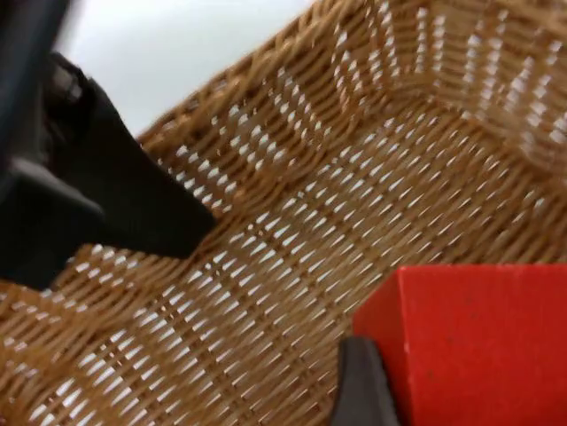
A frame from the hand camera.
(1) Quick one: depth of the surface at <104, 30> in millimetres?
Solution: 409 mm or so.
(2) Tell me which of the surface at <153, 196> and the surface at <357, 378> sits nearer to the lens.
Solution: The surface at <357, 378> is closest.
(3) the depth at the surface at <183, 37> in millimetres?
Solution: It's roughly 402 mm from the lens.
